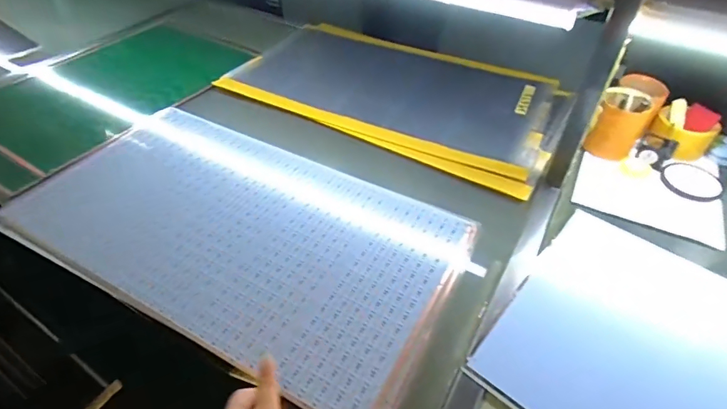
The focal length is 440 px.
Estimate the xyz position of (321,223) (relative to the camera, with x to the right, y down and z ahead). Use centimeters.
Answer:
(-6.3, 2.8, 65.3)

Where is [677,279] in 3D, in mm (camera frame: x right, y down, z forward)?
(471, 113, 660)

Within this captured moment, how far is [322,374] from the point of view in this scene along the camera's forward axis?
0.49 m

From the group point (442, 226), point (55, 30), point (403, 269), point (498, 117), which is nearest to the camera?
point (403, 269)

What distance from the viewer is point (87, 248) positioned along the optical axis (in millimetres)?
599

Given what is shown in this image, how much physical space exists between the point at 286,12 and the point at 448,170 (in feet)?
5.57

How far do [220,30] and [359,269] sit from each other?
1017 mm

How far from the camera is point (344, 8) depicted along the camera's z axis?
1.55 meters

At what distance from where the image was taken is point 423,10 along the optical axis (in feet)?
4.49

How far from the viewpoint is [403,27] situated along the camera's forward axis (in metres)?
1.45

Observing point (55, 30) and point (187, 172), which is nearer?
point (187, 172)

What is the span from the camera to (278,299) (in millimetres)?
557

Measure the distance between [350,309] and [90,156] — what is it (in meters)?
0.54

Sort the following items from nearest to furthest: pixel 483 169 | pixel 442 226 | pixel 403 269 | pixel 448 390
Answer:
pixel 448 390 → pixel 403 269 → pixel 442 226 → pixel 483 169

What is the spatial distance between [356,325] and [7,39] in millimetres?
1418

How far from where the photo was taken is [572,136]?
25.92 inches

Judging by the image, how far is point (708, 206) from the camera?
712 mm

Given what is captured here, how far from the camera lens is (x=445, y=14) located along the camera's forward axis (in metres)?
1.32

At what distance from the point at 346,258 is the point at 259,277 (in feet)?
0.39

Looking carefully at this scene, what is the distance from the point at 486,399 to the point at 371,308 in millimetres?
165

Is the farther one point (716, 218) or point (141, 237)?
point (716, 218)

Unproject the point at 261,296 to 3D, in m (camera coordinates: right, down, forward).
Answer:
(-0.130, 0.116, 0.560)

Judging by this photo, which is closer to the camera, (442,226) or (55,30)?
(442,226)
